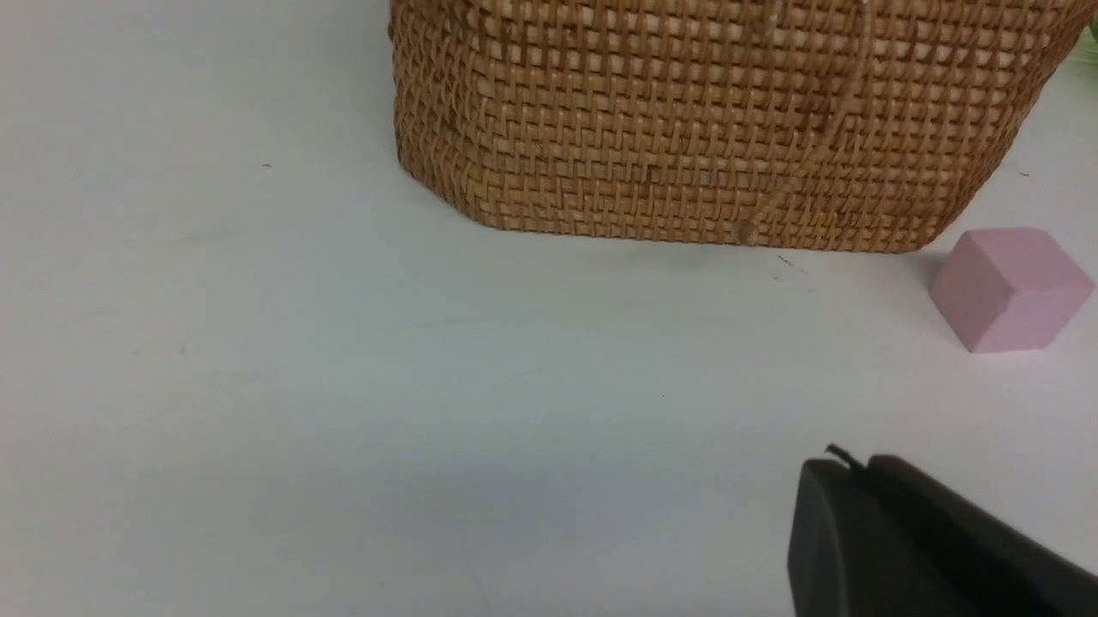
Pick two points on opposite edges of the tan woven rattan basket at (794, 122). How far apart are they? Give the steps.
Physical span ≈ 25.2 cm
Edges: (395, 125), (1018, 125)
Span in the image = 1018 - 395 = 623 px
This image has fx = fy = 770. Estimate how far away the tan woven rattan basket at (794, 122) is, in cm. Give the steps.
Distance from the camera = focal length × physical span / span in the image = 770 × 25.2 / 623 = 31.1 cm
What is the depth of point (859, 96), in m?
0.281
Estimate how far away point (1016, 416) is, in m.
0.287
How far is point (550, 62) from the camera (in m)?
0.270
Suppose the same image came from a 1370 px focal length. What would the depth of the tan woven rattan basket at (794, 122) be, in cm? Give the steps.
Distance from the camera = focal length × physical span / span in the image = 1370 × 25.2 / 623 = 55.4 cm
